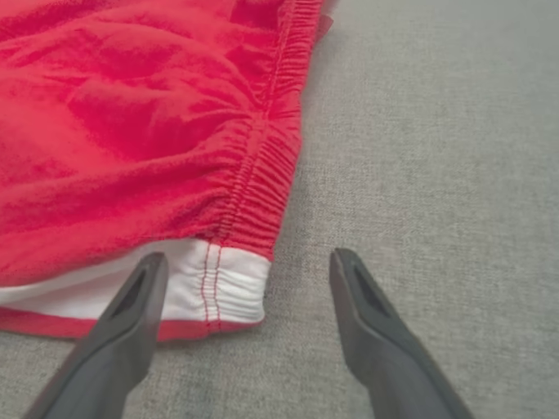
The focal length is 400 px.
Q: What is the Euclidean distance between the point at (236, 159) and the point at (321, 123) in inches?
A: 3.1 inches.
Q: What is the Euclidean distance between the point at (331, 382) and the point at (387, 101) in inches?
A: 5.0 inches.
Q: What is the Euclidean distance between the point at (154, 412) and the point at (131, 296) in inches?
A: 1.9 inches.
Q: What distance separates the point at (154, 412) from the camera in inches?
A: 4.5 inches.
Q: How far is the point at (321, 123) from me, looking through this camera in inches?
A: 7.2 inches.
